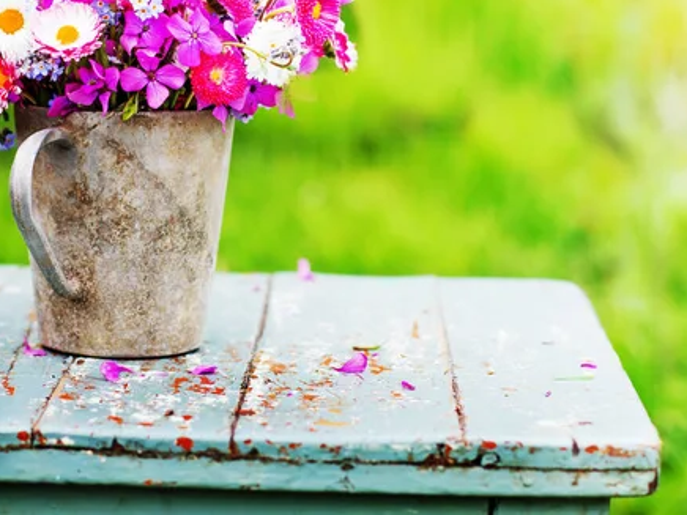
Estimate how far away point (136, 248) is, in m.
1.551
